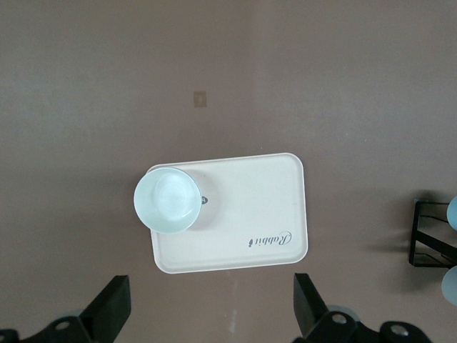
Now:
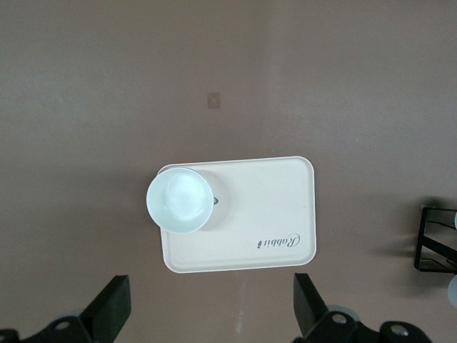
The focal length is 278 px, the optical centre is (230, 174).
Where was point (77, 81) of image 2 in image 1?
[63, 84]
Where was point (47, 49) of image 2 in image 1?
[32, 52]
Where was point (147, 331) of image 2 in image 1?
[140, 333]
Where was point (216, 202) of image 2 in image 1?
[205, 201]
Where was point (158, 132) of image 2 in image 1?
[145, 132]
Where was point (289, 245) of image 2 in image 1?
[281, 243]
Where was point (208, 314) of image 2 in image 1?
[201, 314]
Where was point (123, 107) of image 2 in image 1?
[109, 108]
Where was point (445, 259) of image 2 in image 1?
[439, 253]
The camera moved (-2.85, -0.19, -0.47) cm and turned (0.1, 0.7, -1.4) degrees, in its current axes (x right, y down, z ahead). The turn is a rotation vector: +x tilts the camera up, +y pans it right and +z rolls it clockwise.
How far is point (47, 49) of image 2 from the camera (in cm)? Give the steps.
Match in image 1: (32, 52)
Lens distortion: small
Without the rotation = (32, 52) rotated by (-0.1, -0.7, 1.4) degrees = (30, 47)
Disparity in x = 30 - 47 = -17 px
Pixels from centre = 30 - 230 = -200 px
Depth = (focal length × move right - pixels from centre × move ahead) / disparity = (278 × (-2.85) - (-200) × (-0.47)) / (-17) = (-792.3 - 94) / (-17) = -886.3 / (-17) = 52.1 cm
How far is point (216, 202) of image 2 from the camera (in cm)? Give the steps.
Match in image 1: (205, 201)
Lens distortion: small
Without the rotation = (205, 201) rotated by (-0.1, -0.7, 1.4) degrees = (201, 201)
Disparity in x = 201 - 216 = -15 px
Pixels from centre = 201 - 230 = -29 px
Depth = (focal length × move right - pixels from centre × move ahead) / disparity = (278 × (-2.85) - (-29) × (-0.47)) / (-15) = (-792.3 - 13.63) / (-15) = -805.93 / (-15) = 53.7 cm
